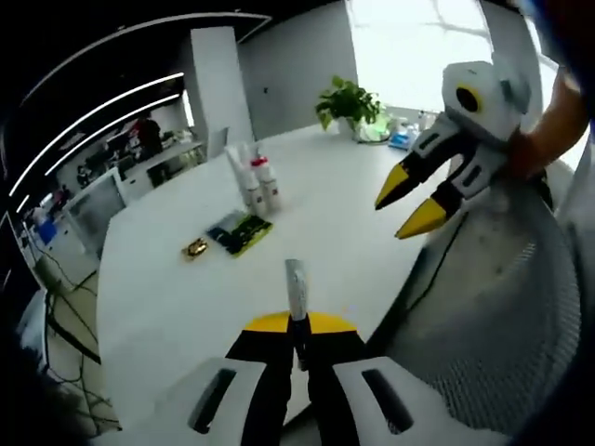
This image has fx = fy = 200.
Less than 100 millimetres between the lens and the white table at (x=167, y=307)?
no

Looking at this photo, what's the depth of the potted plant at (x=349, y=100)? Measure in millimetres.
926 millimetres

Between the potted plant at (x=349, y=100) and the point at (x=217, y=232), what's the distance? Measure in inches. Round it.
38 inches

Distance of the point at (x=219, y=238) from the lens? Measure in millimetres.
418 millimetres

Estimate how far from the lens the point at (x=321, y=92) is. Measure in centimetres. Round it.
237 centimetres

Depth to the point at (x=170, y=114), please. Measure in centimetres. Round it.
411 centimetres

